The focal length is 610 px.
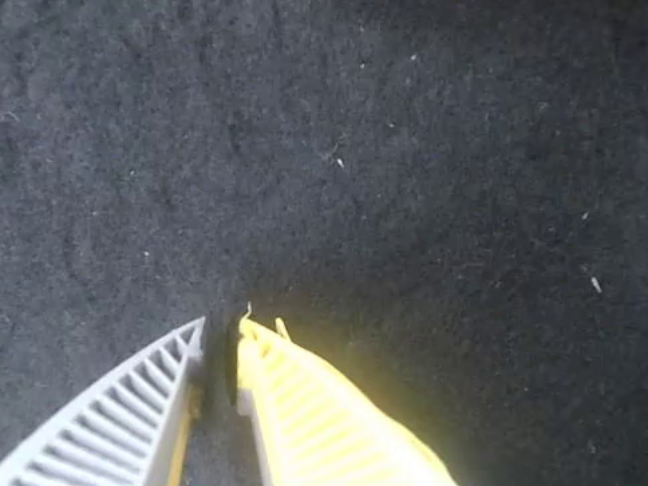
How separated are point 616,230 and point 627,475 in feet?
0.17

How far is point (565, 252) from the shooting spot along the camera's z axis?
13.8 centimetres

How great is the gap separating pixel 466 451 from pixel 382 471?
55mm

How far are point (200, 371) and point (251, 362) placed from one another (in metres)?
0.01

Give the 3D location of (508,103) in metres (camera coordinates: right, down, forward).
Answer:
(0.041, -0.031, 0.141)

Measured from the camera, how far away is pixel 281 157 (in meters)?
0.14

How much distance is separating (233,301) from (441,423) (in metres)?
0.05

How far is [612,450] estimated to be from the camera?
0.442ft

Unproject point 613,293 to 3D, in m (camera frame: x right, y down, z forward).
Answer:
(0.062, 0.011, 0.137)

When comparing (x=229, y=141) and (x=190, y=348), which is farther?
(x=229, y=141)

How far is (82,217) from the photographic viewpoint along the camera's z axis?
144 mm

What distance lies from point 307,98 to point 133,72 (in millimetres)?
44

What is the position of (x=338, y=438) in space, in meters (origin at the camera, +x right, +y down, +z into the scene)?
(0.002, 0.030, 0.095)

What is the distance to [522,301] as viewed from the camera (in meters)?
0.14

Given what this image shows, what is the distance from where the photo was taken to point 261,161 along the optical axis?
143mm

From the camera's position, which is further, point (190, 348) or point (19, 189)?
point (19, 189)

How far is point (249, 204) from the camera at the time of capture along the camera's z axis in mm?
142

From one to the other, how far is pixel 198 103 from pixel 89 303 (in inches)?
2.16

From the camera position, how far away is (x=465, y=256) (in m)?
0.14

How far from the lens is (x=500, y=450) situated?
0.446 feet
